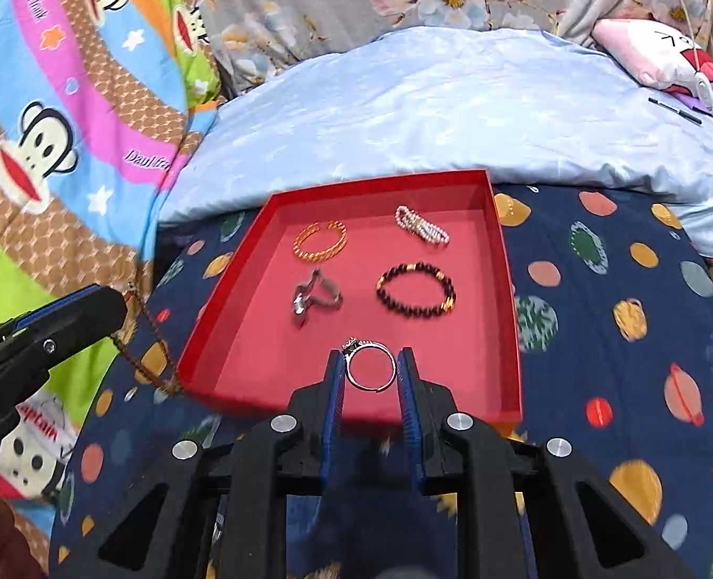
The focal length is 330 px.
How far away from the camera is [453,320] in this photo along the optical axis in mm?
246

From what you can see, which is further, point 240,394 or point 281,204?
point 281,204

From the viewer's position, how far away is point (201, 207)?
440mm

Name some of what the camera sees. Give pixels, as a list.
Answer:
- ring (370, 369)

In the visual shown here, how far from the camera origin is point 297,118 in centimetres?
55.7

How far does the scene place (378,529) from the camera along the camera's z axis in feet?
0.53

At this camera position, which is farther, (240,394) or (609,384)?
(240,394)

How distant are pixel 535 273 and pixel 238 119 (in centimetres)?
74.0

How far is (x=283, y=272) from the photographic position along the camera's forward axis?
0.34 m

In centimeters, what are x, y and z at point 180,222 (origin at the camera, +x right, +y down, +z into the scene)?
(-28.4, -10.6, 46.4)

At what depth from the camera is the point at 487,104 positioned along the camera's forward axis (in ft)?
1.42

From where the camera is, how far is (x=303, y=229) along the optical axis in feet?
1.23

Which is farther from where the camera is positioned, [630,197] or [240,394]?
[630,197]

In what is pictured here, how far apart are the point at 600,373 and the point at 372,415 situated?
16.6 cm

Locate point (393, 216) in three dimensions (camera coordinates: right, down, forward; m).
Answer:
(0.039, -0.078, 0.346)

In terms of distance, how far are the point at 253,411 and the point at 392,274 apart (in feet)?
0.54

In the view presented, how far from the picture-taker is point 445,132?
1.268ft

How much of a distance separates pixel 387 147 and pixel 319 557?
1.398 ft
